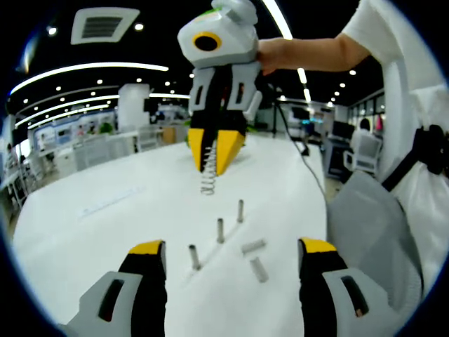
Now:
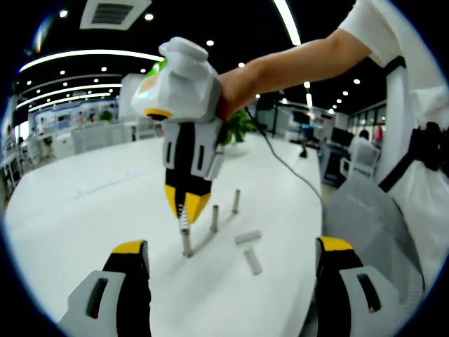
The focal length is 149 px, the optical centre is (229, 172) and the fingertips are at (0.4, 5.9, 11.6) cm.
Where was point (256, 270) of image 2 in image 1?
[262, 278]
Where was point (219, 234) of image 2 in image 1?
[226, 245]
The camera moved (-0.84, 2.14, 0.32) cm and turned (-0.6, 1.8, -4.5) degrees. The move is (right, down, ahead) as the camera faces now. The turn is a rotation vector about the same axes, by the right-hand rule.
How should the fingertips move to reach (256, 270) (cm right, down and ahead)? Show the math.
In image 1: (262, 278)
Lens distortion: too large to triangulate
Depth by eye ≈ 19.5 cm
Right of the camera ≈ 4.3 cm
Down from the camera ≈ 15.4 cm
Offset = (right, down, depth) - fingertips = (4.3, 15.4, 19.5) - (0.4, 5.9, 11.6) = (3.9, 9.5, 7.9) cm
Would the fingertips close on that exact spot? no
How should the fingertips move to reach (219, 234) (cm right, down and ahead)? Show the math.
In image 1: (226, 245)
Lens distortion: small
With the camera's turn undone = (226, 245) rotated by (0.6, -1.8, 4.5) degrees = (216, 243)
Parallax in y = 243 - 234 = 9 px, too small to triangulate
Depth by eye ≈ 26.7 cm
Right of the camera ≈ -1.8 cm
Down from the camera ≈ 12.0 cm
Offset = (right, down, depth) - fingertips = (-1.8, 12.0, 26.7) - (0.4, 5.9, 11.6) = (-2.2, 6.1, 15.1) cm
Would the fingertips close on that exact spot? no
